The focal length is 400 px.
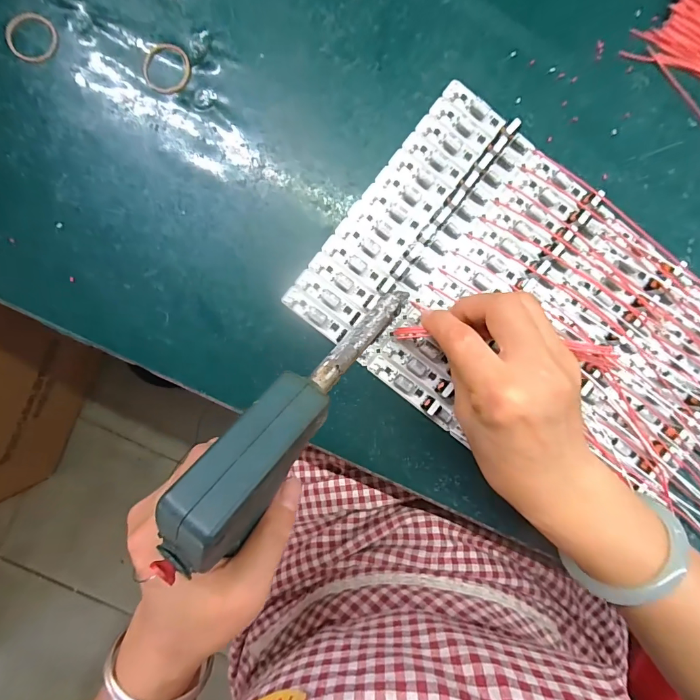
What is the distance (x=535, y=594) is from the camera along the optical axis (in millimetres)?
329

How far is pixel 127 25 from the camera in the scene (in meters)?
0.263

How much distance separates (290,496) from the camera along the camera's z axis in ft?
0.716

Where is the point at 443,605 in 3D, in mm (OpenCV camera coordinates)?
(69, 190, 299)

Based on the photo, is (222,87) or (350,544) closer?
(222,87)

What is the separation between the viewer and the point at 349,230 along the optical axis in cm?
27.7

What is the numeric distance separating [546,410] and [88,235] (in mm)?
304

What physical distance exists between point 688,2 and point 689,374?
254mm

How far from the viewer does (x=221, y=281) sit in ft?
0.910

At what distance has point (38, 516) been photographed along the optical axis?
41.33 inches

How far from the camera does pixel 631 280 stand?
28.6cm

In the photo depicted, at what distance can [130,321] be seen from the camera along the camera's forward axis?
10.66 inches

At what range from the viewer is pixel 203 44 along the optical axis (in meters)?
0.266

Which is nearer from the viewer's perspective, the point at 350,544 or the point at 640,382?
the point at 640,382

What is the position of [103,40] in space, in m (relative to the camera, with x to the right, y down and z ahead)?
(-0.163, -0.205, 0.262)

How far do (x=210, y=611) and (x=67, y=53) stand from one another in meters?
0.350

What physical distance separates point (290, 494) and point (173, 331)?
0.141 m

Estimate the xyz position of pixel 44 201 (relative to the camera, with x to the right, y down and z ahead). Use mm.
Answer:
(-207, -100, 266)

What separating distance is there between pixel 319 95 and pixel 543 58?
0.157m

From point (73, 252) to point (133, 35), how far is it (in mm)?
149
